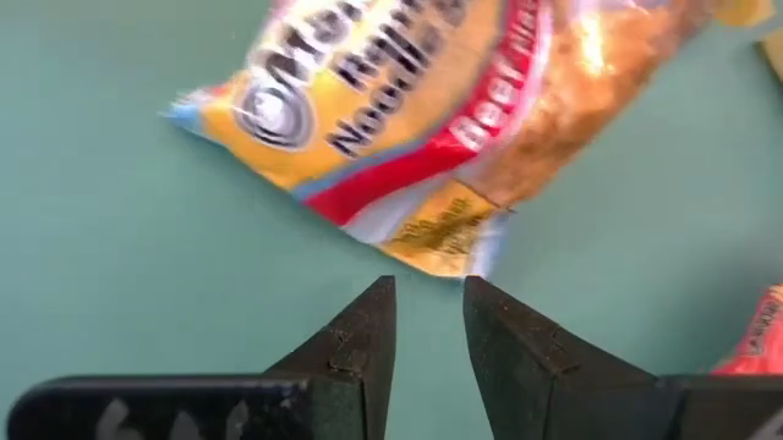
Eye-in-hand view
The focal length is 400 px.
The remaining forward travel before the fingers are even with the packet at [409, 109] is 1.9 cm.
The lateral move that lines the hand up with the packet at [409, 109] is 0.6 cm to the left.
